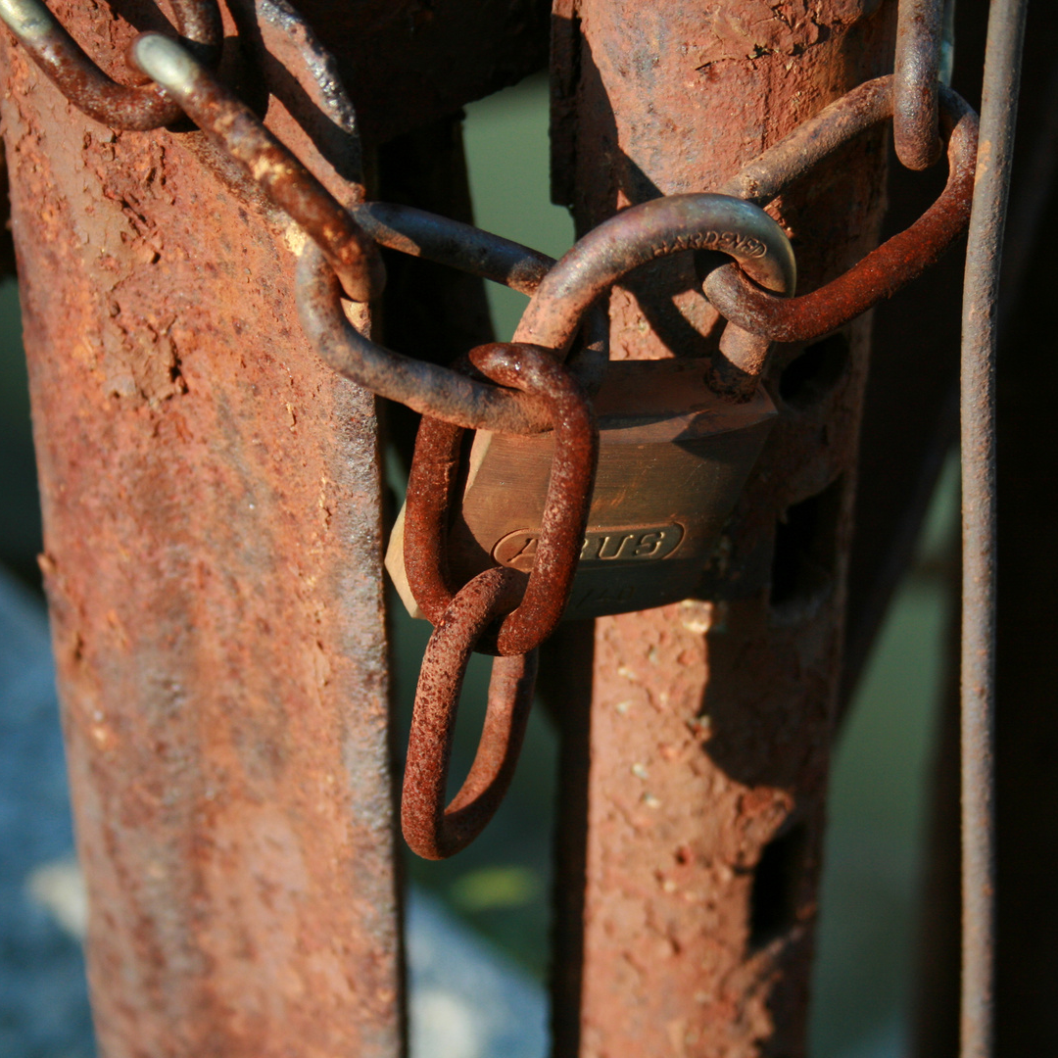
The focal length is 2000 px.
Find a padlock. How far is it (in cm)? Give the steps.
Pixel: (634, 489)
Edge pixels: (396, 584), (774, 416)
Apparent size = sqrt((774 - 396)**2 + (584 - 416)**2) = 414 px
Real size ~ 5.4 cm
Depth = focal length * real size / apparent size = 2000 * 5.4 / 414 = 26.1 cm
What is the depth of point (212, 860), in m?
0.334
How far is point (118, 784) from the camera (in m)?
0.334
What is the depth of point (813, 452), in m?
0.294
